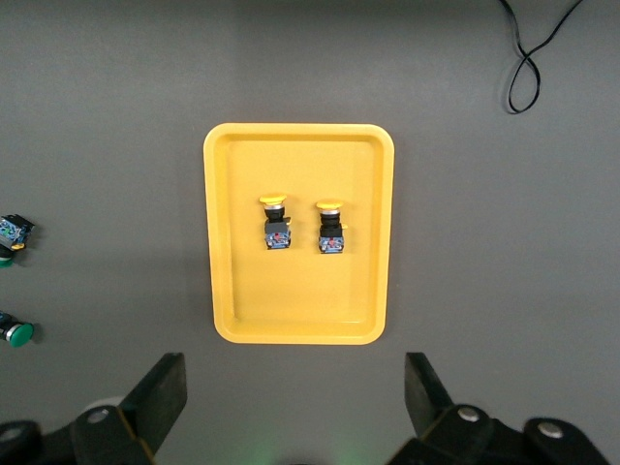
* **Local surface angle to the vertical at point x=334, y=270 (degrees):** 90
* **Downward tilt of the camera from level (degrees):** 77
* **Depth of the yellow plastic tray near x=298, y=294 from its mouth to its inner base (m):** 0.029
